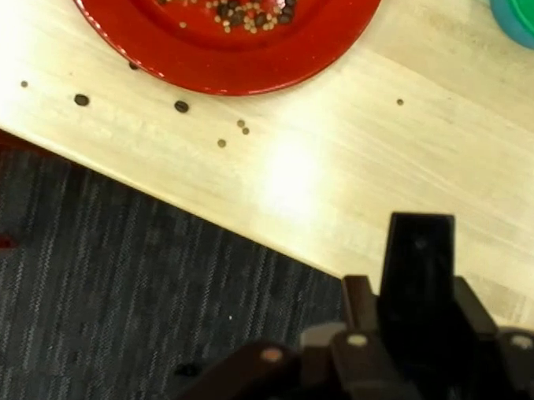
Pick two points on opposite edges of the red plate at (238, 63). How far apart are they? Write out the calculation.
True size ≈ 19.9 cm
Edges: (97, 31), (361, 31)
Apparent size = 361 − 97 = 264 px
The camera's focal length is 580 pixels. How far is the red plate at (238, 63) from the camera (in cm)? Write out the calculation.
Distance = focal length × true size ÷ apparent size = 580 × 19.9 ÷ 264 = 43.7 cm
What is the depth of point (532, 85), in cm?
49.8
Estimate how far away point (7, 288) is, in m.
1.432
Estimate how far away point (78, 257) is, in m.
1.448
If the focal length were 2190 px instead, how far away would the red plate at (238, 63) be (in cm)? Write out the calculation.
Distance = focal length × true size ÷ apparent size = 2190 × 19.9 ÷ 264 = 165.1 cm
